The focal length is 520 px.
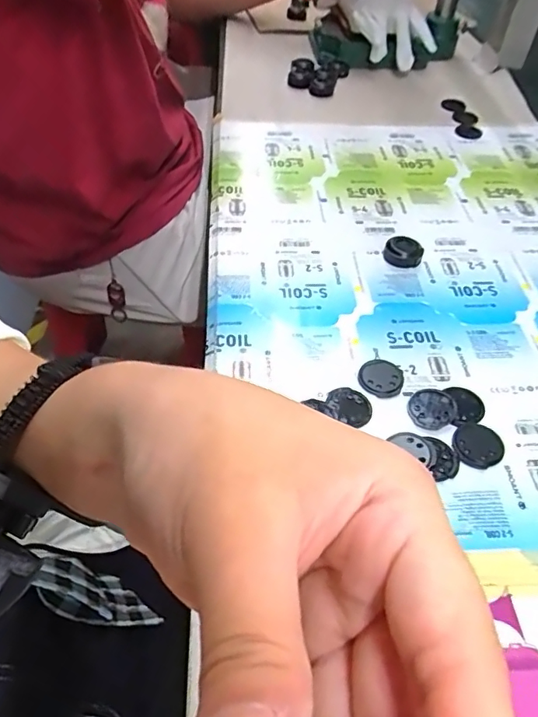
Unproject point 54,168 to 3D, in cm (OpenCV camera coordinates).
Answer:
(-26.3, -23.2, 63.7)

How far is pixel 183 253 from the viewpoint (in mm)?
717

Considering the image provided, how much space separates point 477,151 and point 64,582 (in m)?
0.557

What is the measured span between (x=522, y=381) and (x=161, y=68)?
22.70 inches

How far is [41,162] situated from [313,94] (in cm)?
34.2

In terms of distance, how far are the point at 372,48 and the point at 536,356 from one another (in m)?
0.504

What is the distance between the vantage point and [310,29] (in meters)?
0.755

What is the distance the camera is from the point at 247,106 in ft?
2.037

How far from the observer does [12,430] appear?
171mm

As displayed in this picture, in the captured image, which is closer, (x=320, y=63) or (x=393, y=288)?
(x=393, y=288)

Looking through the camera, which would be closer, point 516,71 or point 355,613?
point 355,613

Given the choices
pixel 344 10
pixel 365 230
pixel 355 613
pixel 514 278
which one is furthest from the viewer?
pixel 344 10

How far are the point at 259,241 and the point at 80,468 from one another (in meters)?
0.324

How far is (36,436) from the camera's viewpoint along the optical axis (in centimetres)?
16.3

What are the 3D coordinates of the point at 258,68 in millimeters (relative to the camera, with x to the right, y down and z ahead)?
(-14, -383, 687)

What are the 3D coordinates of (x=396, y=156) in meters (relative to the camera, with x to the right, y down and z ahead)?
(0.133, -0.212, 0.546)

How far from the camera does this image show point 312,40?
75.1cm

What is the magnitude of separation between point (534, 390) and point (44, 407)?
1.005 ft

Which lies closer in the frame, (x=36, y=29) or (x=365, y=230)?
(x=365, y=230)

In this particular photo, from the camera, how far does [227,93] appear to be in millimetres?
634

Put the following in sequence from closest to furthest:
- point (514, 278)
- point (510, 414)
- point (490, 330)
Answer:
point (510, 414) < point (490, 330) < point (514, 278)

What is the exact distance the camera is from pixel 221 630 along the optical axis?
8.3cm

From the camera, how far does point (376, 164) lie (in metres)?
0.527
